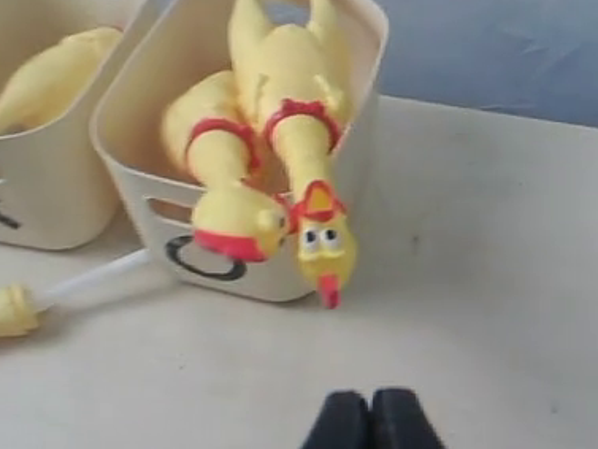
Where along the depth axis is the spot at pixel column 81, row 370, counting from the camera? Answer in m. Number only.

0.61

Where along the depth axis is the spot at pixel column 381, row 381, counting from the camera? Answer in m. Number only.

0.59

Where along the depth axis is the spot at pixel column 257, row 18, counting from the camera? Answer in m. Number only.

0.60

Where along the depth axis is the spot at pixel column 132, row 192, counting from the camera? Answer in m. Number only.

0.56

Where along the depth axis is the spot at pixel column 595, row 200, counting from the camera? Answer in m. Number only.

0.69

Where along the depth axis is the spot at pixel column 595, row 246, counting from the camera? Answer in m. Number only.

0.66

